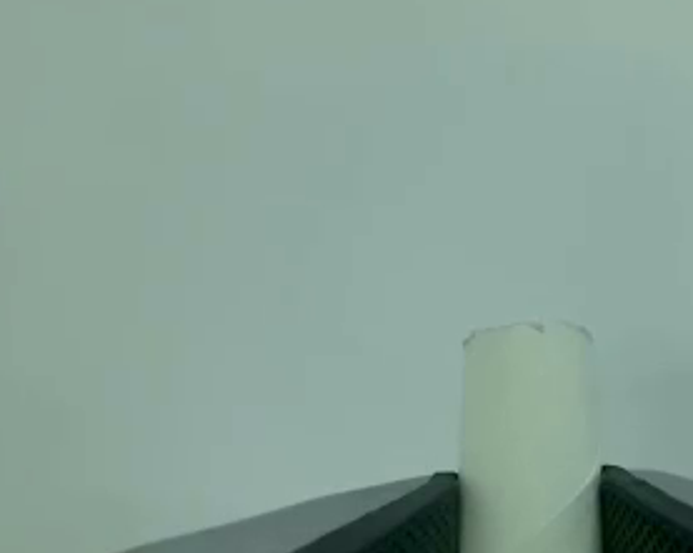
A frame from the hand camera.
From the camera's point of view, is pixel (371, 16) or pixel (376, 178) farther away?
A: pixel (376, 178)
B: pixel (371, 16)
B: pixel (371, 16)
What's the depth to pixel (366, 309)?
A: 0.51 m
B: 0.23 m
B: 0.23 m
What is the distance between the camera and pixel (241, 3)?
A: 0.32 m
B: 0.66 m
A: 0.32 m
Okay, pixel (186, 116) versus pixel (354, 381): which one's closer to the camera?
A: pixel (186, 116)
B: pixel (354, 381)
B: pixel (354, 381)
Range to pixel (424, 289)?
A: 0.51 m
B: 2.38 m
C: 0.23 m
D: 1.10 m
C: 0.23 m
